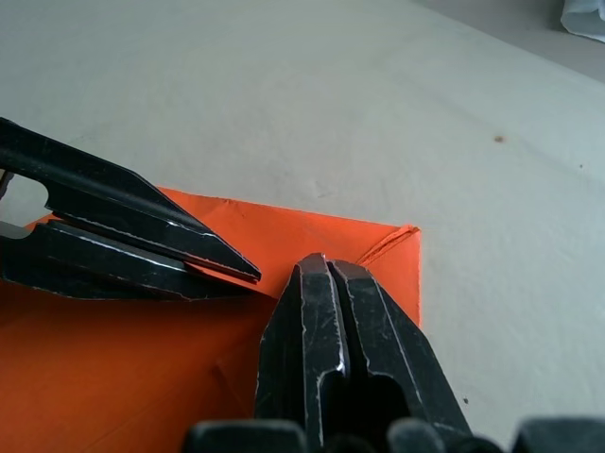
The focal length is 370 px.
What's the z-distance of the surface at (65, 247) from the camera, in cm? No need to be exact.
8cm
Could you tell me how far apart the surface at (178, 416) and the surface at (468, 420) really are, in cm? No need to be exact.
7cm
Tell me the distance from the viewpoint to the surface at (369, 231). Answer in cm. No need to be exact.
12cm
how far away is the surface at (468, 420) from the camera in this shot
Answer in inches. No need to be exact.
3in
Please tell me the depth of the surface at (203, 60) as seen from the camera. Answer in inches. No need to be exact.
7in
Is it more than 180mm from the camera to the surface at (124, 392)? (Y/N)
N
